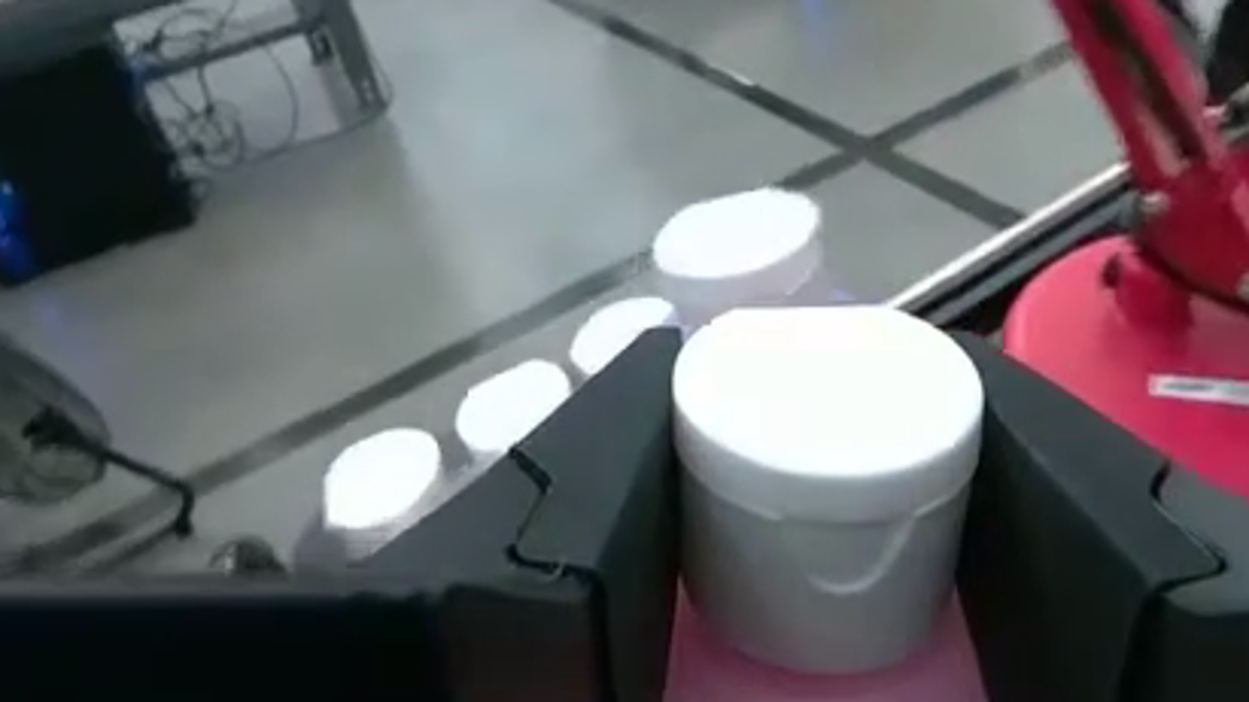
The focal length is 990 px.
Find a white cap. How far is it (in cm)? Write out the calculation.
Location: (518, 396)
Endpoints: (461, 440), (556, 369)
Size in pixels = sqrt((556 - 461)^2 + (440 - 369)^2) = 119 px
Physical size: about 2.8 cm
Depth = focal length * physical size / size in pixels = 990 * 2.8 / 119 = 23.3 cm
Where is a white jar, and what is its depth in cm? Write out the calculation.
Location: (822, 393)
Endpoints: (826, 308), (826, 670)
Size in pixels = 670 - 308 = 362 px
Physical size: about 3.2 cm
Depth = focal length * physical size / size in pixels = 990 * 3.2 / 362 = 8.8 cm
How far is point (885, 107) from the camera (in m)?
2.362
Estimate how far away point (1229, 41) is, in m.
0.538
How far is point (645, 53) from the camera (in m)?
2.889
